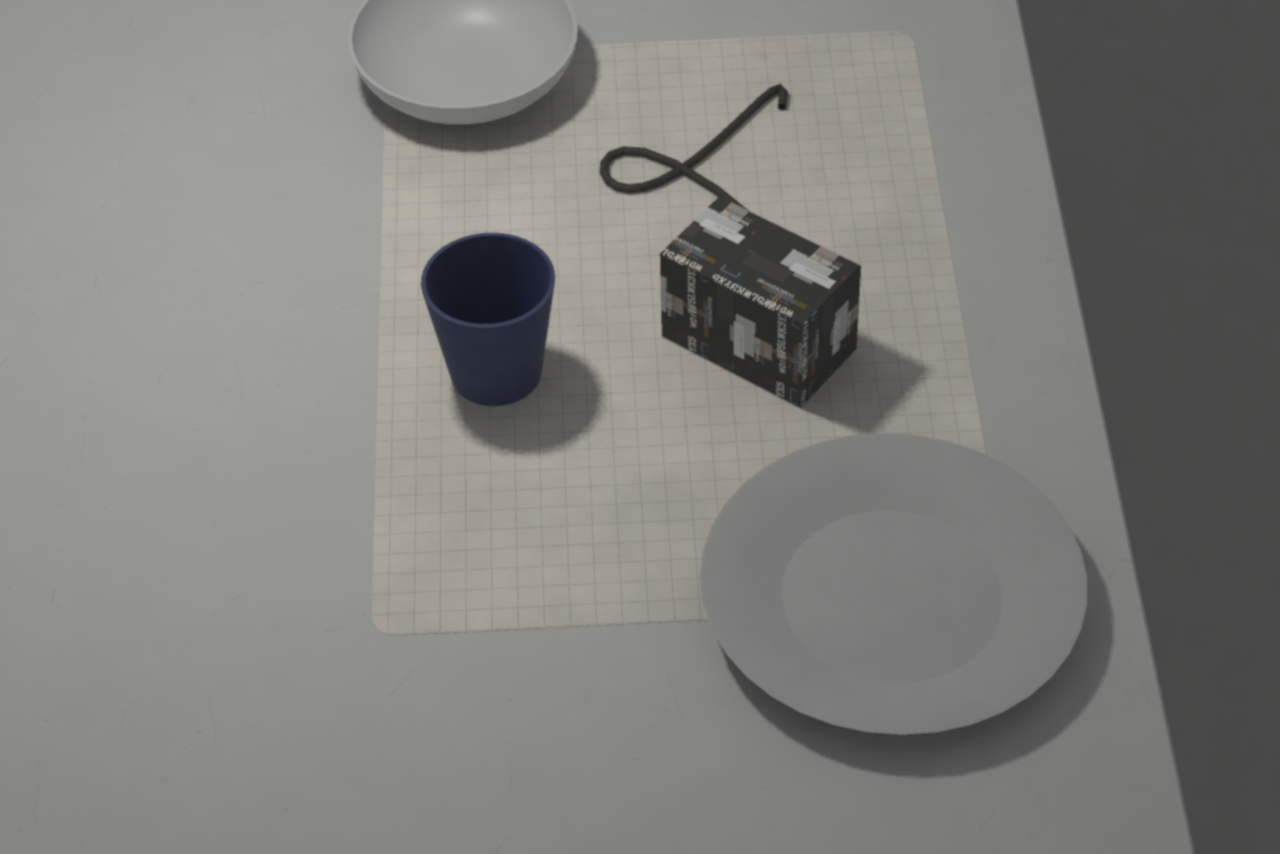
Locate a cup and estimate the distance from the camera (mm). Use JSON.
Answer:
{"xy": [491, 295], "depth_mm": 1821}

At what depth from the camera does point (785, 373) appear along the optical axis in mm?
1786

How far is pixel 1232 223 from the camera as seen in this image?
2801mm

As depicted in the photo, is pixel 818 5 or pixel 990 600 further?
pixel 818 5

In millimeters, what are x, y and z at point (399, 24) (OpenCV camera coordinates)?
(-181, -303, 2047)

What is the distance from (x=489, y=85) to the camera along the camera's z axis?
6.626ft

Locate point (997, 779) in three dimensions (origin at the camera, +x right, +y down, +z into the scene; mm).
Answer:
(210, 207, 1600)

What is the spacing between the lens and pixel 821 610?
1682 mm

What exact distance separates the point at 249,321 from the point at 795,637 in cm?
46.0

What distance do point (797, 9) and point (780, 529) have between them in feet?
1.726

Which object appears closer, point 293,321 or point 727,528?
point 727,528

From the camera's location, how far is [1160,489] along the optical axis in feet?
8.407

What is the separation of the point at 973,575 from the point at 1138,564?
33.19 inches

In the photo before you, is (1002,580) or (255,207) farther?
(255,207)

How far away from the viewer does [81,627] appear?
1.691m

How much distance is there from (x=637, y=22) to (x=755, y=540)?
1.737ft

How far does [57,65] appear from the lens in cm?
205.2

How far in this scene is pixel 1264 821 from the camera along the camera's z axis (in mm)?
2312
